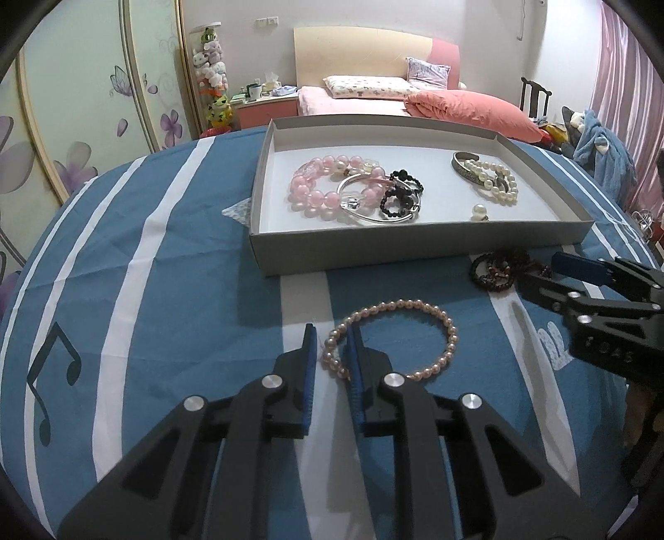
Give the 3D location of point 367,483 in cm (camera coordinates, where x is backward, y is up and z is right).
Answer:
(-8.2, -9.3, 1.6)

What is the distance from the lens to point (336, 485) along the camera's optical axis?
0.267 ft

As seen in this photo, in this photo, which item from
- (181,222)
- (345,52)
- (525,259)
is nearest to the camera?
(525,259)

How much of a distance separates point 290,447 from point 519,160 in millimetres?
391

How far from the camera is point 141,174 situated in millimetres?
263

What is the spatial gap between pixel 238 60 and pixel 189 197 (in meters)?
2.05

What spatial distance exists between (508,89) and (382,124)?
2975mm

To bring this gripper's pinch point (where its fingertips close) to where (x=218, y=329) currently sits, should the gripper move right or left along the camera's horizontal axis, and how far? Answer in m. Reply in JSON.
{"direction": "left", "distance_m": 0.062}

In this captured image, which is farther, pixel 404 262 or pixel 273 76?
pixel 273 76

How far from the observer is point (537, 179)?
229 millimetres

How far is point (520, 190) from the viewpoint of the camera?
9.07 inches

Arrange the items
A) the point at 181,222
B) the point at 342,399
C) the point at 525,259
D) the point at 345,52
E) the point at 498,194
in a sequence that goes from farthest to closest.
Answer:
the point at 345,52 > the point at 498,194 > the point at 181,222 > the point at 525,259 > the point at 342,399

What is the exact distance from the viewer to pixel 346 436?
97 mm

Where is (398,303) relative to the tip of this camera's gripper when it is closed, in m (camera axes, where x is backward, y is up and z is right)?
(-0.007, 0.017, 0.037)

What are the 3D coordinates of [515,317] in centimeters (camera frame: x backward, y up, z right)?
(-13.1, -3.0, 11.9)

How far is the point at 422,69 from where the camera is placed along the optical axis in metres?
1.51

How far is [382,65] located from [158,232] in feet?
7.24

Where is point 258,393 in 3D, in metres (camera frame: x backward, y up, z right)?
(-0.068, -0.037, -0.022)

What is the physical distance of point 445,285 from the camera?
14.8cm

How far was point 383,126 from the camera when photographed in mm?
270

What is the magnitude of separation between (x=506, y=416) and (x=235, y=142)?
15.24 inches

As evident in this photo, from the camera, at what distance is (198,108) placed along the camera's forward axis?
1.54 meters

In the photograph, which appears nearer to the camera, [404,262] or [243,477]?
[243,477]

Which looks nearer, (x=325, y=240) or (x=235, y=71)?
(x=325, y=240)

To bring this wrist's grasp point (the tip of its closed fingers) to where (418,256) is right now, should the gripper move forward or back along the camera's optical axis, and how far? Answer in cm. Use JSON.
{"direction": "forward", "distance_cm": 2.3}

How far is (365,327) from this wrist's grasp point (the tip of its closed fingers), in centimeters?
1.9

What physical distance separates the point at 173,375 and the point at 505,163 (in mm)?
424
